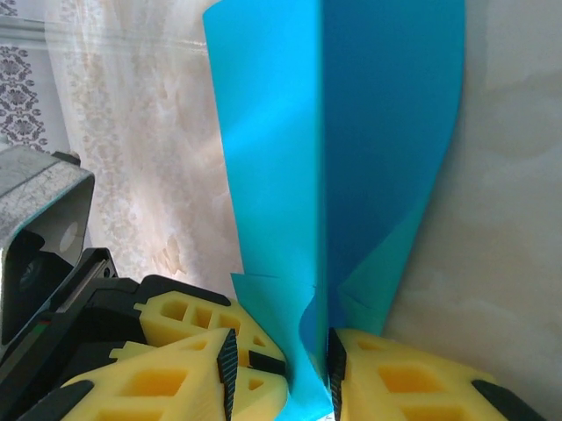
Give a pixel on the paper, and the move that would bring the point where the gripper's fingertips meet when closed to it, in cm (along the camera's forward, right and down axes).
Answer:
(352,132), offset (-0.2, 1.8, -5.7)

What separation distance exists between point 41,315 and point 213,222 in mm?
81

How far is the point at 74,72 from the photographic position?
18.05 inches

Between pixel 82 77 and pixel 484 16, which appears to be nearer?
pixel 484 16

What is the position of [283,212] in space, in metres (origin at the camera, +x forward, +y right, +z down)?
(0.121, 0.001, -0.001)

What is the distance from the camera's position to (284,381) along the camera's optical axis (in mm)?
129

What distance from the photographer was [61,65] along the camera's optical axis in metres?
0.551

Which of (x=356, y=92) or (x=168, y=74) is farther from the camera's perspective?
(x=168, y=74)

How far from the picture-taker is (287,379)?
0.136 meters

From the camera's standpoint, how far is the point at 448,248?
76mm

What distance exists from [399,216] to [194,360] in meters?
0.060

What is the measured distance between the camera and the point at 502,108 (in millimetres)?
62

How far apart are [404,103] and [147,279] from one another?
124 mm

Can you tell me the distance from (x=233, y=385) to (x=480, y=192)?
8.0 cm

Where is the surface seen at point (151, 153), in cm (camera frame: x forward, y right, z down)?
(24.1, -9.1, -4.3)

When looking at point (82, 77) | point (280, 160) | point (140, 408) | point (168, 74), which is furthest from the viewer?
point (82, 77)

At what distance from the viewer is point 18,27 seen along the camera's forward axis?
66.0 centimetres

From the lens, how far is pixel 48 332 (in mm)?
120
